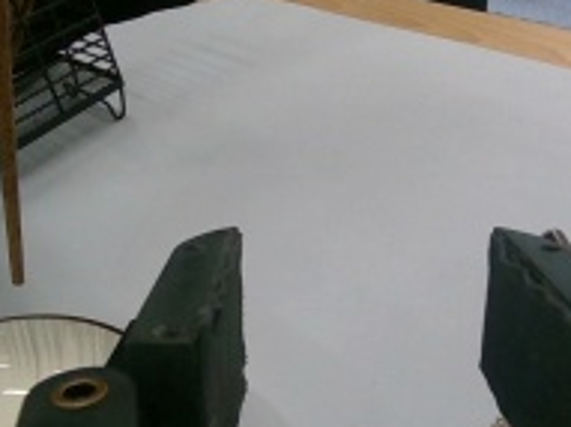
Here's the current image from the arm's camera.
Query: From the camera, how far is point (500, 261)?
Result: 97mm
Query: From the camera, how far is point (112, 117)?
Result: 451mm
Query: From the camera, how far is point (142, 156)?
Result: 406mm
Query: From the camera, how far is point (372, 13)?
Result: 542mm
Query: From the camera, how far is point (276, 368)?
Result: 262mm
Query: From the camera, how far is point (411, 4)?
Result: 545mm
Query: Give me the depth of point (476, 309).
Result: 264mm
